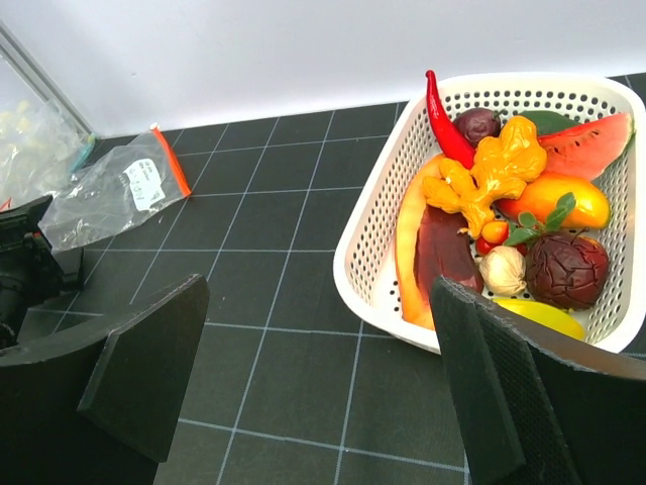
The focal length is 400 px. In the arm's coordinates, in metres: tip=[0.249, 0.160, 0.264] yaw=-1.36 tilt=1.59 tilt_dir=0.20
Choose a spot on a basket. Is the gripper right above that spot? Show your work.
Basket: pixel (364, 262)
Spot straight below the gripper: (409, 452)
Error right in the image ≈ -0.016 m
Error up in the image ≈ 0.166 m
Image right, in the arm's axes = (cos(yaw), sin(yaw)) = (cos(-1.36), sin(-1.36)) = (0.209, -0.978)
Image up, in the arm's axes = (-sin(yaw), cos(yaw)) = (0.978, 0.209)
Move = error right × image right + error up × image up = -0.016 × (0.209, -0.978) + 0.166 × (0.978, 0.209) = (0.159, 0.050) m
Goal = tip + move = (0.249, 0.160) + (0.159, 0.050) = (0.408, 0.210) m
Length of the move = √(0.159² + 0.050²) = 0.167 m
Lined up (within 0.02 m)? 0.167 ≥ 0.02, so no
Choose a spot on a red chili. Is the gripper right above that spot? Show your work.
Red chili: pixel (454, 143)
Spot straight below the gripper: (409, 452)
Error right in the image ≈ 0.103 m
Error up in the image ≈ 0.300 m
Image right, in the arm's axes = (cos(yaw), sin(yaw)) = (cos(-1.36), sin(-1.36)) = (0.209, -0.978)
Image up, in the arm's axes = (-sin(yaw), cos(yaw)) = (0.978, 0.209)
Move = error right × image right + error up × image up = 0.103 × (0.209, -0.978) + 0.300 × (0.978, 0.209) = (0.315, -0.038) m
Goal = tip + move = (0.249, 0.160) + (0.315, -0.038) = (0.564, 0.122) m
Length of the move = √(0.315² + (-0.038)²) = 0.317 m
Lined up (within 0.02 m)? 0.317 ≥ 0.02, so no
